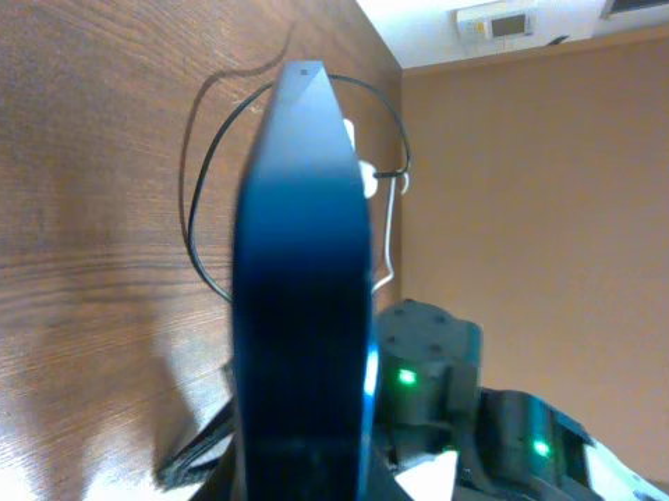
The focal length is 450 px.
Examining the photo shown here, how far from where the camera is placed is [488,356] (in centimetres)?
96.4

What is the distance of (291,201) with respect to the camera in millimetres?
58

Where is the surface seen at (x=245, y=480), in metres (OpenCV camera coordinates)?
(-0.013, 0.033, 0.064)

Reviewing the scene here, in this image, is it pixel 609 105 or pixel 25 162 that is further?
pixel 609 105

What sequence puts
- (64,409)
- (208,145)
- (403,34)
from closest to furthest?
(64,409) < (208,145) < (403,34)

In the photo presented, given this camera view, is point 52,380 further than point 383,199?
No

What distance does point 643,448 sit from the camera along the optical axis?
34.44 inches

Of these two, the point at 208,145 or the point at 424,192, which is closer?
the point at 208,145

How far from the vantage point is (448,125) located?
1.00 metres

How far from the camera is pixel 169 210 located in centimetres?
32.5

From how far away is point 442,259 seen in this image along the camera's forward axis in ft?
3.28

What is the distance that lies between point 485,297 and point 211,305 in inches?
28.74

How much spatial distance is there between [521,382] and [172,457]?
31.64 inches

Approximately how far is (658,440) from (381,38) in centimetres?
90.8

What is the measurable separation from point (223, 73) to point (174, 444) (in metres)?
0.31

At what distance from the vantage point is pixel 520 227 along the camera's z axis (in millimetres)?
946

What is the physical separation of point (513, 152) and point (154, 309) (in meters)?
0.85

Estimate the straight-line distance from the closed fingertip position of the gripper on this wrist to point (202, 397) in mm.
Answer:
299

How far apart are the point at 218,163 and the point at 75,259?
0.523 ft

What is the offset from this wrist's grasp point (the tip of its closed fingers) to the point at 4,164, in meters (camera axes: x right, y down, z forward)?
(-0.157, -0.077, 0.118)

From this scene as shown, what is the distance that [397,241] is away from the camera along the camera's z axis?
38.96 inches

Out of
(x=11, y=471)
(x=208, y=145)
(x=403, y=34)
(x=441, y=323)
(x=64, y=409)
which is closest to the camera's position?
(x=11, y=471)

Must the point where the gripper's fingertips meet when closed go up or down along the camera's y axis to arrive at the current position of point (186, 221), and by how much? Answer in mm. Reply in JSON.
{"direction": "up", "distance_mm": 56}

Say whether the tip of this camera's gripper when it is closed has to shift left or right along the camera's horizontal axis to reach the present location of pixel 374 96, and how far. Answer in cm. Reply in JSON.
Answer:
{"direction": "right", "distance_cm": 7.7}

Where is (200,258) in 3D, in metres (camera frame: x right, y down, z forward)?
(-0.109, 0.006, 0.359)

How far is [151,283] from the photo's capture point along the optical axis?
30.8 centimetres

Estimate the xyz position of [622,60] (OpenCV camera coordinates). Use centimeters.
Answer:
(54.8, -36.3, 89.2)
